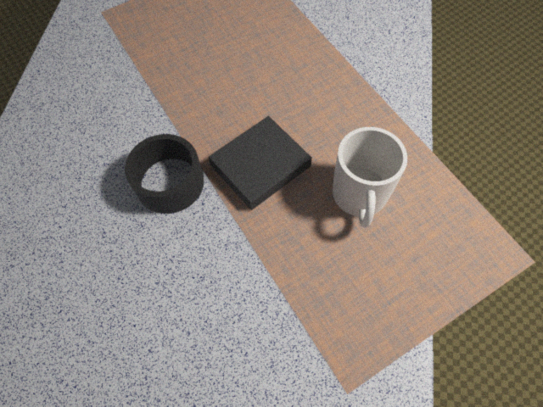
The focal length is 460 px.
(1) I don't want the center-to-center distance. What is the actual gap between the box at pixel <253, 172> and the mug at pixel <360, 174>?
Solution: 3.7cm
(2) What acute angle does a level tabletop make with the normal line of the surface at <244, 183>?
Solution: 90 degrees
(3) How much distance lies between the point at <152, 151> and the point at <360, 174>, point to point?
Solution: 27.5cm
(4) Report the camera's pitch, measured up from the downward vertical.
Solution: 27 degrees
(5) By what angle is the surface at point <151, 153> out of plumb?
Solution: 0 degrees
